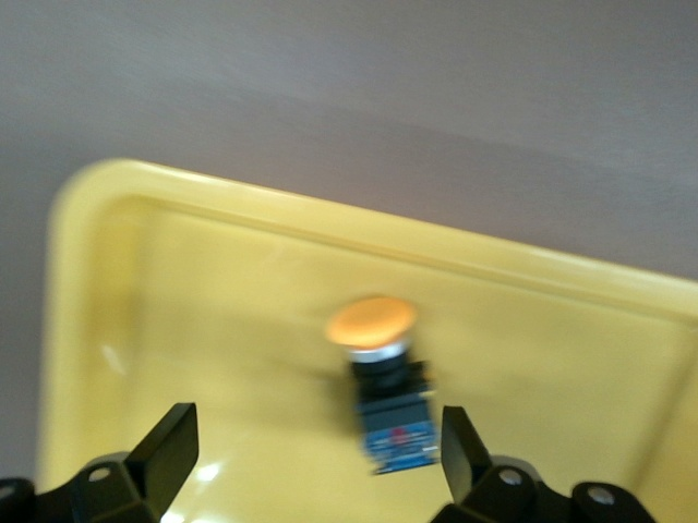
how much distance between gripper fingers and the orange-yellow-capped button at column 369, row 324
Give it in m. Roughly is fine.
The fingertips are 0.05 meters from the orange-yellow-capped button at column 369, row 324.
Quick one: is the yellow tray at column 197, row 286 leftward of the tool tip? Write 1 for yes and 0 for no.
1
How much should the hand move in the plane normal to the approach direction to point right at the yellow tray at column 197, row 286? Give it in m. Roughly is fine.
To line the gripper up with the yellow tray at column 197, row 286 in its own frame, it should move 0.07 meters to the left and 0.04 meters up.
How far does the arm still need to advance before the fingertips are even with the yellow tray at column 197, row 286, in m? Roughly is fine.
Roughly 0.05 meters.
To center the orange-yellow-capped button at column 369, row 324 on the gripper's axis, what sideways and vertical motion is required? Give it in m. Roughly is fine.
The alignment correction needed for the orange-yellow-capped button at column 369, row 324 in the gripper's own frame is 0.02 meters to the right and 0.03 meters up.
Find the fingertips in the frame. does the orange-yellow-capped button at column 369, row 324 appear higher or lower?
In the frame, the orange-yellow-capped button at column 369, row 324 appears higher than the fingertips.
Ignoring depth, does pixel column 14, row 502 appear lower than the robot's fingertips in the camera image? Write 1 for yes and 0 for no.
1.
